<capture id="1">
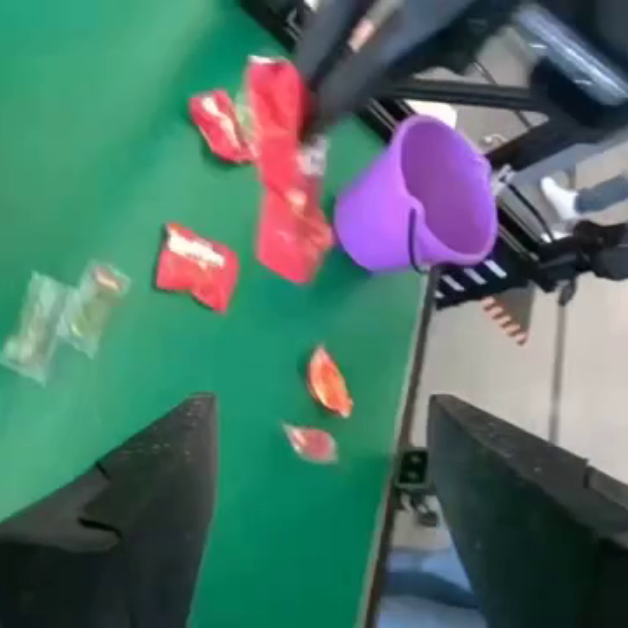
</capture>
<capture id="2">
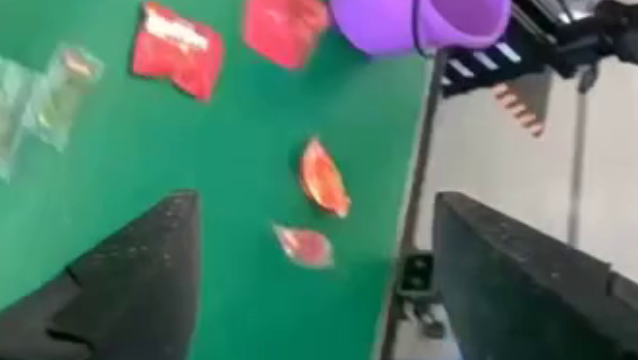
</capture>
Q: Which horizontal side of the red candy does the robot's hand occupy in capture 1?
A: right
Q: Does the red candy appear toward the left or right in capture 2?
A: left
